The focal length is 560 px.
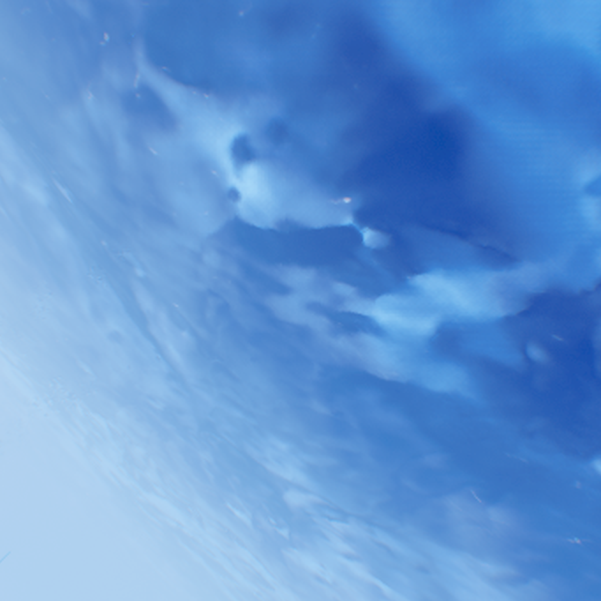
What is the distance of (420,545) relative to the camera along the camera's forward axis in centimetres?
1653

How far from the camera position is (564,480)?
10884 mm

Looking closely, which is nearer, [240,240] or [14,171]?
[240,240]

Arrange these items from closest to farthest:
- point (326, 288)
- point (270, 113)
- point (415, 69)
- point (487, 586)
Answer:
point (415, 69)
point (270, 113)
point (326, 288)
point (487, 586)

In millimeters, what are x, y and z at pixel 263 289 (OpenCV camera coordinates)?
(-927, -236, 13724)

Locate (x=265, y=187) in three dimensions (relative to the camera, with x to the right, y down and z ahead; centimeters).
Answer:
(-73, -225, 1141)

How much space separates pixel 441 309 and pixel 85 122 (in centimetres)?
1022

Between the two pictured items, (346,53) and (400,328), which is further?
(400,328)

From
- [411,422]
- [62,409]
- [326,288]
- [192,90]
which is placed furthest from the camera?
[62,409]

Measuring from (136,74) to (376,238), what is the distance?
6255 mm

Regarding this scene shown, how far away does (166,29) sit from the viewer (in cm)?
1052

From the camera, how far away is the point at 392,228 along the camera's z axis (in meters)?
9.88

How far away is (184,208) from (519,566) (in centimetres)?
1199

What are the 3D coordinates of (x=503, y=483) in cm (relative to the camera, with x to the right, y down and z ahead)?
(434, 397, 1219)

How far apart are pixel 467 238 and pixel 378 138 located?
212 cm

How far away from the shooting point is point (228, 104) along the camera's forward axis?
1067 cm

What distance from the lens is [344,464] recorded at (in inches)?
652

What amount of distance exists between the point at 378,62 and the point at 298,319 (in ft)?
21.9

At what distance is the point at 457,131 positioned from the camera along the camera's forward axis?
8.04 meters

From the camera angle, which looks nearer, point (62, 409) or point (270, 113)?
point (270, 113)

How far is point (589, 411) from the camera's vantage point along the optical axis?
9.50 m

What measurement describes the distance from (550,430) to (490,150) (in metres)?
5.42

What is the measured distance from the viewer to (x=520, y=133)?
24.6ft
